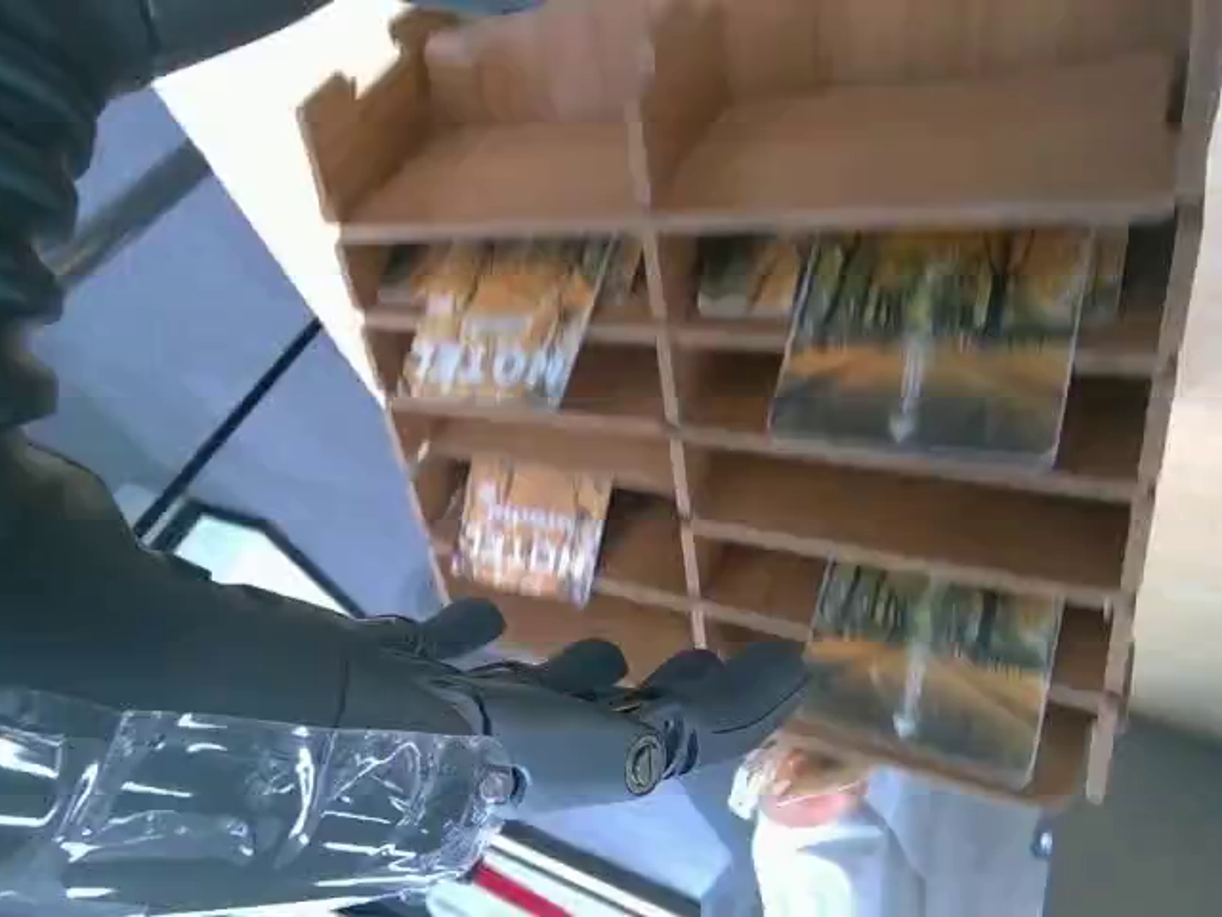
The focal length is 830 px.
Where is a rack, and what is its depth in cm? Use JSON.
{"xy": [652, 123], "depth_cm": 17.2}
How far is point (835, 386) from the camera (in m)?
0.161
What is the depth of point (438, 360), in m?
0.210
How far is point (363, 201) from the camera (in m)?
0.225
